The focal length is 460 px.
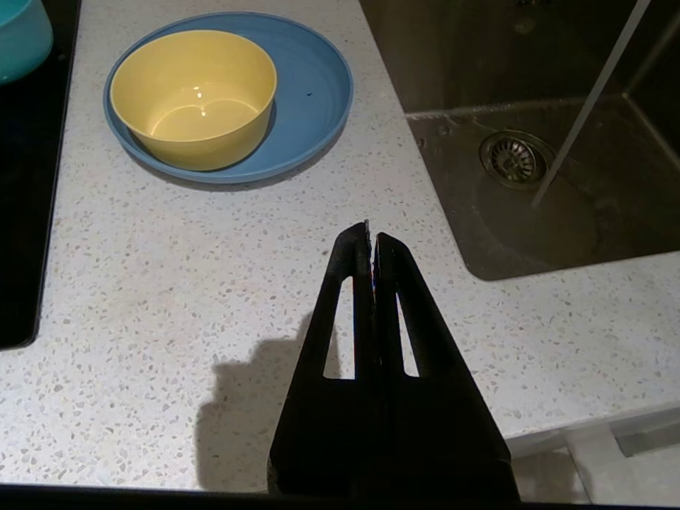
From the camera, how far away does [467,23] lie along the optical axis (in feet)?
1.994

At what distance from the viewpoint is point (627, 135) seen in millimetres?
704

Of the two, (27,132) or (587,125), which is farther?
(587,125)

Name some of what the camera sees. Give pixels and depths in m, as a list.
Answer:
- light-blue plate (308,105): 0.379 m
- pale yellow bowl (195,95): 0.373 m

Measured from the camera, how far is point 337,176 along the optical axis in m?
0.350

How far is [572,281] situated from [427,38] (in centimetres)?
42.2

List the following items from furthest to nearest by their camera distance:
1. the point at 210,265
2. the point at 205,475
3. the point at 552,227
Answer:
the point at 552,227
the point at 210,265
the point at 205,475

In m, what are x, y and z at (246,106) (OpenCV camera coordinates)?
(-0.077, -0.121, 0.374)

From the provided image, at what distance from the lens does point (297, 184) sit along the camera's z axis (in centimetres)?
34.4

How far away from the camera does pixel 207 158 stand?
0.326 m

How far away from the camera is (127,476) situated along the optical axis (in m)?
0.237

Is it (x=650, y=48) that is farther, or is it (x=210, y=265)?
(x=650, y=48)

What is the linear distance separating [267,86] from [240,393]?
0.227 meters

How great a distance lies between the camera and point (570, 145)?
66.6cm

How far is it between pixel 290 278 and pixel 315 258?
0.073 ft

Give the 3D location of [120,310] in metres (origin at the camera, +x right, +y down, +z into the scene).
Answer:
(-0.138, 0.035, 0.284)

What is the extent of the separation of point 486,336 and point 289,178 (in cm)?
17.8

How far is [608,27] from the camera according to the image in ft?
2.139
